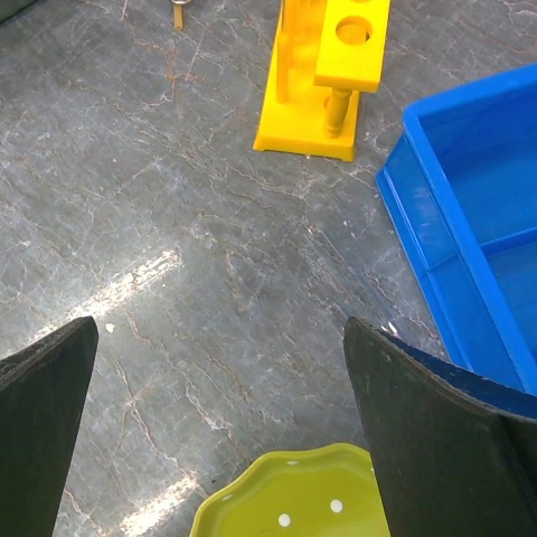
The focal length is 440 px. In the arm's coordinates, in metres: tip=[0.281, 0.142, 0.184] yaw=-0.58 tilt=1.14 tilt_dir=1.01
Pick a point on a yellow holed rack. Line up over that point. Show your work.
Yellow holed rack: at (328, 53)
Spot straight below the gripper: (233, 362)
Offset right in the image ≈ 0.062 m
Offset up in the image ≈ 0.176 m
Image right, in the arm's axes = (cos(yaw), sin(yaw)) = (cos(-0.58), sin(-0.58)) = (0.836, -0.548)
Image up, in the arm's axes = (-sin(yaw), cos(yaw)) = (0.548, 0.836)
Move = offset right * image right + offset up * image up = 0.062 * (0.836, -0.548) + 0.176 * (0.548, 0.836) = (0.148, 0.113) m
Goal = tip + move = (0.281, 0.142) + (0.148, 0.113) = (0.429, 0.255) m
Distance to move = sqrt(0.148^2 + 0.113^2) = 0.186 m
Lined up before moving (within 0.02 m)? 0.186 >= 0.02, so no
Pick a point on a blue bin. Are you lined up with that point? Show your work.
Blue bin: at (481, 179)
Spot straight below the gripper: (233, 362)
Offset right in the image ≈ 0.189 m
Offset up in the image ≈ 0.132 m
Image right, in the arm's axes = (cos(yaw), sin(yaw)) = (cos(-0.58), sin(-0.58)) = (0.836, -0.548)
Image up, in the arm's axes = (-sin(yaw), cos(yaw)) = (0.548, 0.836)
Move = offset right * image right + offset up * image up = 0.189 * (0.836, -0.548) + 0.132 * (0.548, 0.836) = (0.230, 0.007) m
Goal = tip + move = (0.281, 0.142) + (0.230, 0.007) = (0.511, 0.149) m
Distance to move = sqrt(0.230^2 + 0.007^2) = 0.230 m
Lined up (within 0.02 m)? 0.230 >= 0.02, so no
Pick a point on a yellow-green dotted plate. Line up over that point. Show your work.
Yellow-green dotted plate: at (318, 492)
Spot straight below the gripper: (233, 362)
Offset right in the image ≈ 0.054 m
Offset up in the image ≈ -0.084 m
Image right, in the arm's axes = (cos(yaw), sin(yaw)) = (cos(-0.58), sin(-0.58)) = (0.836, -0.548)
Image up, in the arm's axes = (-sin(yaw), cos(yaw)) = (0.548, 0.836)
Move = offset right * image right + offset up * image up = 0.054 * (0.836, -0.548) + (-0.084) * (0.548, 0.836) = (-0.001, -0.100) m
Goal = tip + move = (0.281, 0.142) + (-0.001, -0.100) = (0.280, 0.042) m
Distance to move = sqrt((-0.001)^2 + (-0.100)^2) = 0.100 m
Lined up before moving (within 0.02 m)? 0.100 >= 0.02, so no
